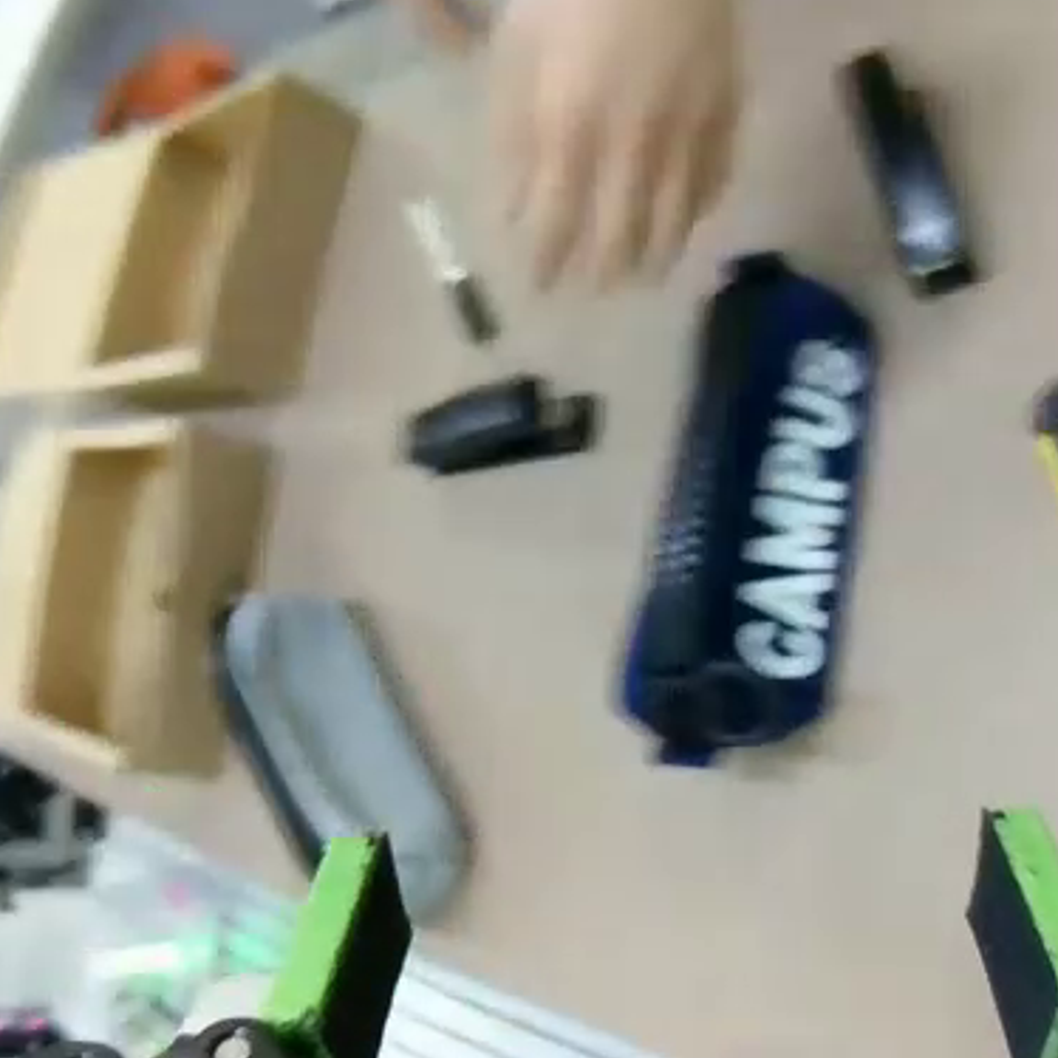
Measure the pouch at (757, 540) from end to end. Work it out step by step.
Real size ≈ 21.5 cm
Edge pixels: (708, 761), (816, 278)
Size in pixels = √((816 - 708)² + (761 - 278)²) = 495 px
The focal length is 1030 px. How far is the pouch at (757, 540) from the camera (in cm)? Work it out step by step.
Depth = focal length × real size / size in pixels = 1030 × 21.5 / 495 = 44.7 cm
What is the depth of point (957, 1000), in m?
0.403
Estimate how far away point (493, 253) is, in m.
0.632
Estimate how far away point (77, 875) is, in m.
2.367
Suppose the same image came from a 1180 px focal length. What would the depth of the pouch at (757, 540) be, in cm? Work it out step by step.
Depth = focal length × real size / size in pixels = 1180 × 21.5 / 495 = 51.3 cm
